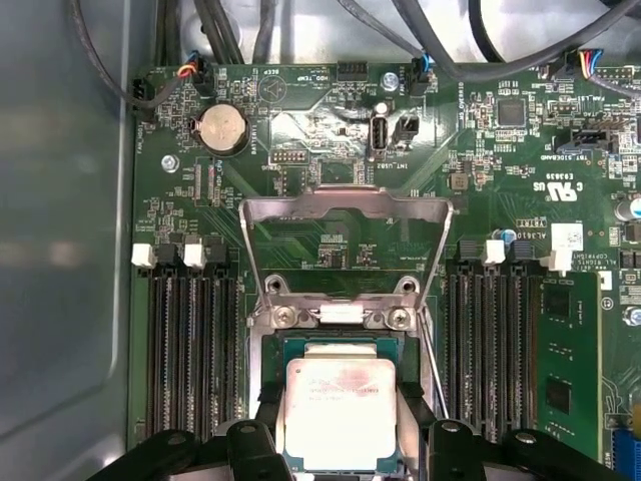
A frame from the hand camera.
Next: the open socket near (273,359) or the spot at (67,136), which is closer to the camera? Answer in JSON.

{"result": "spot at (67,136)"}

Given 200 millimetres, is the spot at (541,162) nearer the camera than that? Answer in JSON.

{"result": true}

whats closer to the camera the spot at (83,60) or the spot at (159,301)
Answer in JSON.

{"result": "spot at (83,60)"}

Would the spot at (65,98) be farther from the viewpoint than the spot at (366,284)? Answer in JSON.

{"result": false}

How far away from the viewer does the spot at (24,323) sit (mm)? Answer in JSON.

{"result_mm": 115}

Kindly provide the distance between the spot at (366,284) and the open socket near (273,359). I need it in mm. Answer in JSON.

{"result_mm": 49}

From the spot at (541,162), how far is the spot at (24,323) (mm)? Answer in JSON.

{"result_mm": 196}

